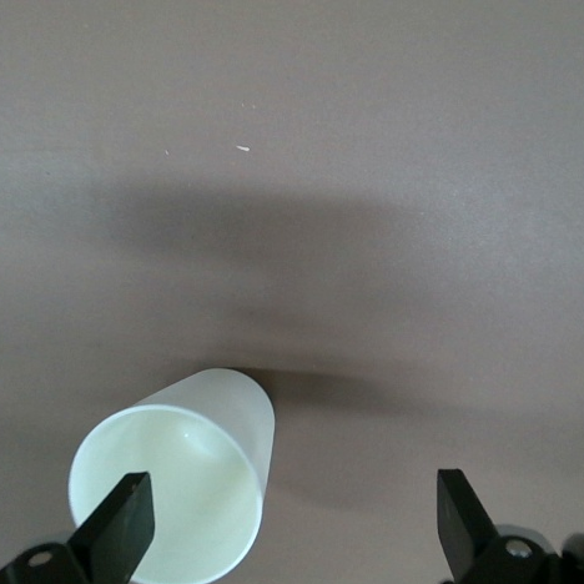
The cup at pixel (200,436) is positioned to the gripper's left.
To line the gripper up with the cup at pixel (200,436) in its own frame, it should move 5.6 centimetres left and 2.4 centimetres down.
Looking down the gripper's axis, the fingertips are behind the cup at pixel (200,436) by 9.5 centimetres.
